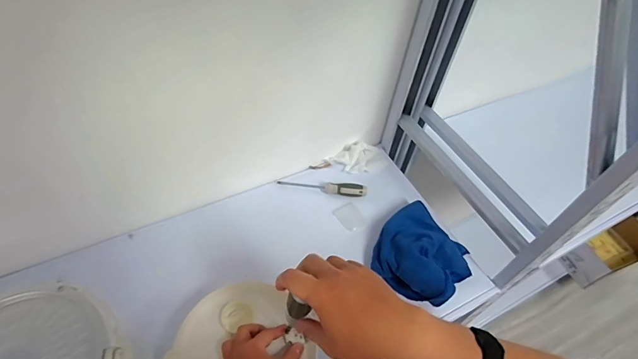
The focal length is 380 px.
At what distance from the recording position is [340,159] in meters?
0.848

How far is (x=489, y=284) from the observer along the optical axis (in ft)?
2.342

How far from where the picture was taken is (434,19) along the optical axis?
66.7 cm

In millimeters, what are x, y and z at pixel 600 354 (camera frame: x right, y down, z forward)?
(1310, 817, 1751)

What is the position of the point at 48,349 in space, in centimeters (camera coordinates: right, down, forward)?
(-29.7, 18.7, 41.3)

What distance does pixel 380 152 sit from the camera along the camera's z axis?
2.868 ft

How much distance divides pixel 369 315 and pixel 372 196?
1.527 feet

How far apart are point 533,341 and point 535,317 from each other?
0.364 feet

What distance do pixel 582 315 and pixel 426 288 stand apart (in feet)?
5.360

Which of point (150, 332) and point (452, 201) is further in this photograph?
point (452, 201)

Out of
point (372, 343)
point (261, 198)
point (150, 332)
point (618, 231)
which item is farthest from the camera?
point (618, 231)

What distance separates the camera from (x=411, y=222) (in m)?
0.722

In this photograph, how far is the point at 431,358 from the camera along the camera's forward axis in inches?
13.60

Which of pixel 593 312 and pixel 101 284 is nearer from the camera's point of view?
pixel 101 284

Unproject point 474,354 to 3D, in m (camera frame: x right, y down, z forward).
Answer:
(0.148, 0.167, 0.359)

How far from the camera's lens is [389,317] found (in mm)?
356

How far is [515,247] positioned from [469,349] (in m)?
0.355

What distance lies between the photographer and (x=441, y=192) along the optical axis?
993 millimetres

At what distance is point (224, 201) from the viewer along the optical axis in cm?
77.3

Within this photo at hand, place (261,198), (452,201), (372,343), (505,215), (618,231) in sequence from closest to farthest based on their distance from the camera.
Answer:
(372,343), (505,215), (261,198), (452,201), (618,231)

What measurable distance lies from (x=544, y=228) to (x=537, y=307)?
144.7 cm

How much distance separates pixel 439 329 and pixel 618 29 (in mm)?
392

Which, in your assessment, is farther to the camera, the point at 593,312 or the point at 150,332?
the point at 593,312
